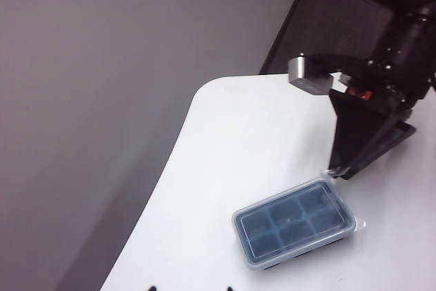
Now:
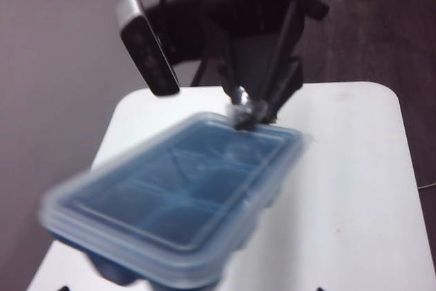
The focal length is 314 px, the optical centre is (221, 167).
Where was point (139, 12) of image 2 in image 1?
moved
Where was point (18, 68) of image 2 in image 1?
[103, 60]
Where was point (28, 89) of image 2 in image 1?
[111, 80]
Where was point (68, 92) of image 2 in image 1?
[146, 83]
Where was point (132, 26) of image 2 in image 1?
moved
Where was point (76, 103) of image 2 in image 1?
[152, 94]
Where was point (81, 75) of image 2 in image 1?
[158, 66]
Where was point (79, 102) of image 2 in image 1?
[155, 93]
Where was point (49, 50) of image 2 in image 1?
[131, 42]
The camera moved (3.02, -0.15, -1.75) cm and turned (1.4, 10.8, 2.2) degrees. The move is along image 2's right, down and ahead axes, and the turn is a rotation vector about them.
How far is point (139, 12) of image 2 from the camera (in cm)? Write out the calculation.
Match in image 1: it moved, so can't triangulate
Depth by eye ≈ 19.9 cm
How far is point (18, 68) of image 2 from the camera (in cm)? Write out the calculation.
Match in image 1: (103, 60)
Lens distortion: small
Corrected for the turn = (103, 60) rotated by (-1.4, -10.8, -2.2) degrees = (26, 65)
Disparity in x = 26 − 18 = 8 px, too small to triangulate
Depth by eye ≈ 69.6 cm
